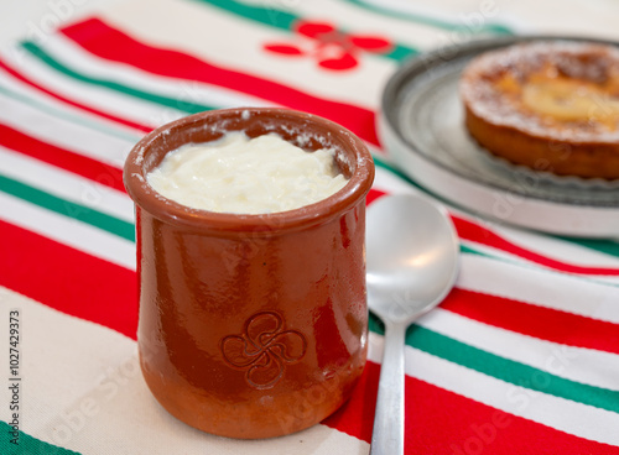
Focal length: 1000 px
### How far off is the point at x=27, y=172 from whoever took this picture? (Unit: millimetres)
It's about 413 mm away.

### If I'm looking through this camera, how far away is the pot rim @ x=249, y=221? (Unit: millimetres)
Roughly 272 mm from the viewpoint.

### What is the true 3D distance from the pot rim @ x=249, y=221 to the brown ceramic pot @ x=253, y=288? (Unit: millimetres)
21 mm or so.

### Please tell me the depth of the white curd dessert @ x=246, y=174 as seen from the camera. (Unit: millimetres)
I'd estimate 299 mm.

### Which is the closer of the two, the point at x=336, y=176 or the point at x=506, y=224?
The point at x=336, y=176 is closer to the camera.

